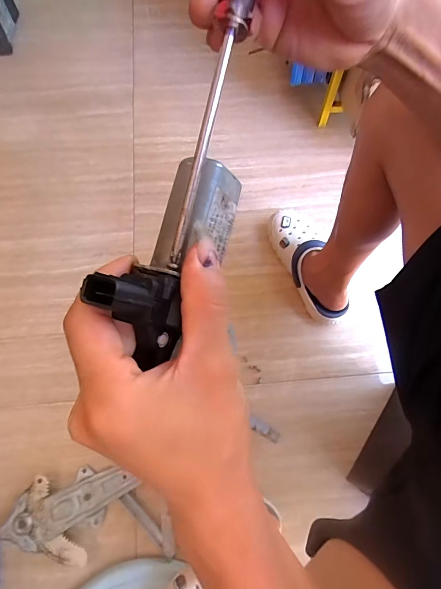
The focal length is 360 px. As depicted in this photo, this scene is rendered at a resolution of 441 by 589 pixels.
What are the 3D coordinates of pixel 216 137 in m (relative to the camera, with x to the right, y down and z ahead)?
(-0.010, -0.394, 0.910)

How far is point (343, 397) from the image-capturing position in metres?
0.731

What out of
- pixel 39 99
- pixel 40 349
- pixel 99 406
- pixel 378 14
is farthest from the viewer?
pixel 39 99

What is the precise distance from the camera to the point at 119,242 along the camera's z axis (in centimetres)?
82.7

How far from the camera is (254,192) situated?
881 millimetres

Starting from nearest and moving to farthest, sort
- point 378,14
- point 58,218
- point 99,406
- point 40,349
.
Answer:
point 99,406, point 378,14, point 40,349, point 58,218

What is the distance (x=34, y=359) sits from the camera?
0.744 m

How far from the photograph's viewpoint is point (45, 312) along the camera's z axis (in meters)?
0.778

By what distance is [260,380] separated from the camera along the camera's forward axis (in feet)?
2.412

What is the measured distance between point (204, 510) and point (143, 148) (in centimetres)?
87.8

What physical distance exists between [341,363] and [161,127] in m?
0.697

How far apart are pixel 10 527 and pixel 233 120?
3.119 feet

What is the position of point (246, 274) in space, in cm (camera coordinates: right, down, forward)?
(5.9, -4.5, 80.8)

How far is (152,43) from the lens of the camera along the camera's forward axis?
35.94 inches

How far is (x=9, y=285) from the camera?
0.797m

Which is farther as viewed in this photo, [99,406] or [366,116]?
[366,116]

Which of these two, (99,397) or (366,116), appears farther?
(366,116)

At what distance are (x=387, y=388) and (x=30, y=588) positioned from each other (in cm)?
73.5

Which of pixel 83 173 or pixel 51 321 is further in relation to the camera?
pixel 83 173

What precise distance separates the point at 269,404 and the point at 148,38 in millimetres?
937

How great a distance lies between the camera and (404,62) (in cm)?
25.6

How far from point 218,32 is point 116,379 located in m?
0.176

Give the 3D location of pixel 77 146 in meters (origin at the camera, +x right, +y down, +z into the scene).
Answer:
(-0.355, -0.368, 0.902)
